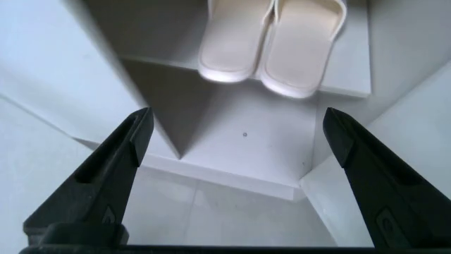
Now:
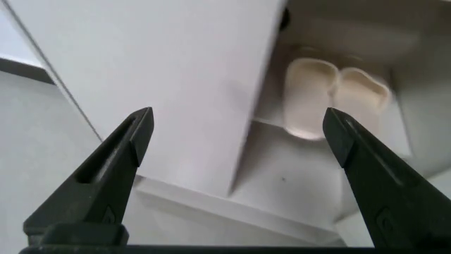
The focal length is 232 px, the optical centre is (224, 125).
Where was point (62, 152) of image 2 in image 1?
[31, 124]
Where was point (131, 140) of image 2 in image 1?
on the gripper
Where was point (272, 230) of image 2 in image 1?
[245, 190]
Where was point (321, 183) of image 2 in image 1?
[289, 137]
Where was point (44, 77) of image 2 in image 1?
hidden
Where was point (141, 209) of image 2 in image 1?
hidden
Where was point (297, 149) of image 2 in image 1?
[263, 100]
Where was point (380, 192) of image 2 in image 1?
on the gripper
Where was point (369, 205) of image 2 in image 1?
on the gripper
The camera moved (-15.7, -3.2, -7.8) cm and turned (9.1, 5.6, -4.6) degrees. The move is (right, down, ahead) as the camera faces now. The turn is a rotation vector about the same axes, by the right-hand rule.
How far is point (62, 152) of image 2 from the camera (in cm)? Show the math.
Same point in image 1: (31, 124)
Lens distortion: small
With the camera's turn undone = (31, 124) rotated by (-9.1, -5.6, 4.6) degrees = (-13, 145)
Disparity in x = -13 - 62 = -75 px
Pixels from centre = -13 - 224 = -237 px
Depth = (focal length * move right - pixels from centre * move ahead) / disparity = (232 * (-15.7) - (-237) * (-7.8)) / (-75) = (-3642.4 - 1848.6) / (-75) = -5491 / (-75) = 73.2 cm
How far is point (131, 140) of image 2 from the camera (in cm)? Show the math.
Same point in image 1: it moves with the camera, so can't triangulate
Depth by eye ≈ 10.2 cm
